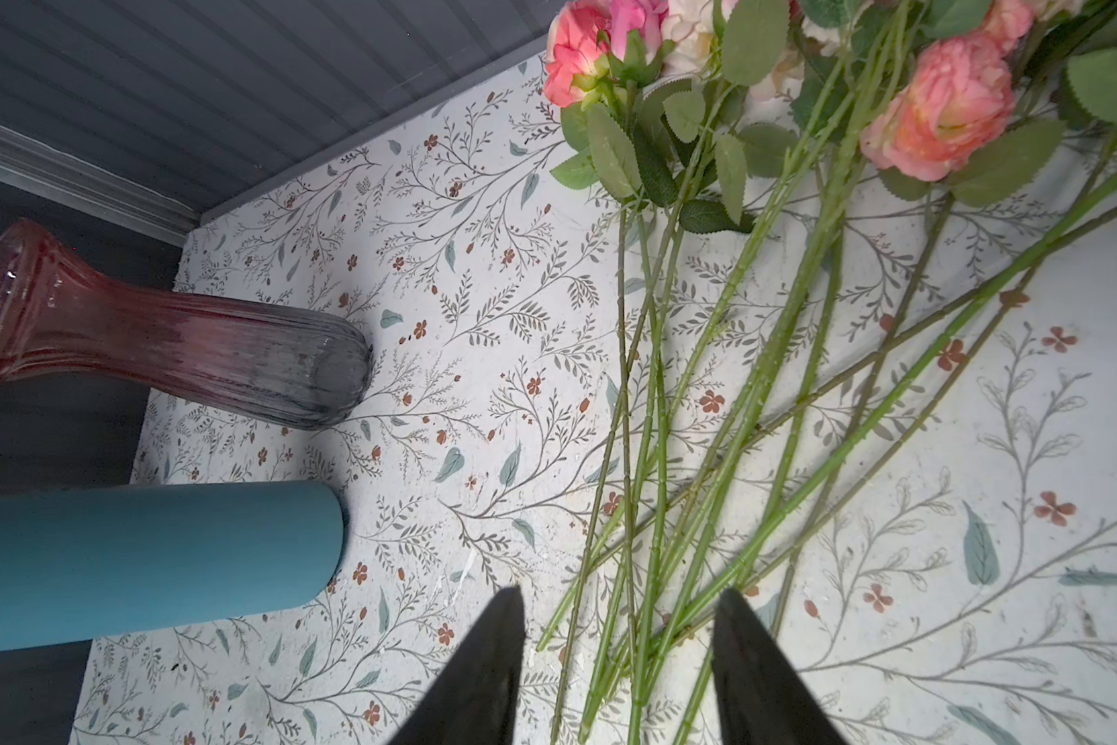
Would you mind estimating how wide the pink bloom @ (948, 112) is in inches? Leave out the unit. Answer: 1.9
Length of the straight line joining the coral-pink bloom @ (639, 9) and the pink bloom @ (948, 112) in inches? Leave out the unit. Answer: 8.4
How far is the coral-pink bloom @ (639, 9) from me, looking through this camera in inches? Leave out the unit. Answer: 12.6
